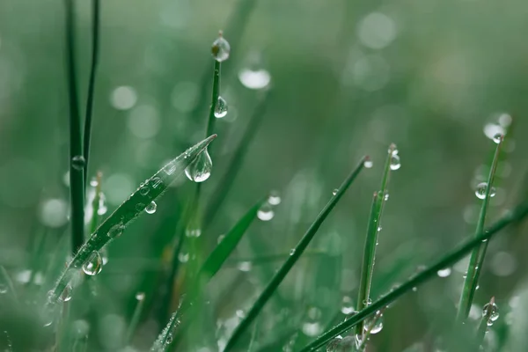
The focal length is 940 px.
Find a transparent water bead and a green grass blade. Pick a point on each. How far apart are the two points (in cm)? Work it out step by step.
Transparent water bead: at (200, 168), depth ≈ 11.5 cm
Green grass blade: at (373, 239), depth ≈ 10.9 cm
Gap in the image plane ≈ 2.2 cm
Depth gap = 11.5 - 10.9 = 0.6 cm
Distance = sqrt(gap in the image plane^2 + depth gap^2) = sqrt(2.2^2 + 0.6^2) = 2.3 cm
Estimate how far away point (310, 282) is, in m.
0.141
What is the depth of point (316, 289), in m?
0.137
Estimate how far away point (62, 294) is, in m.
0.106
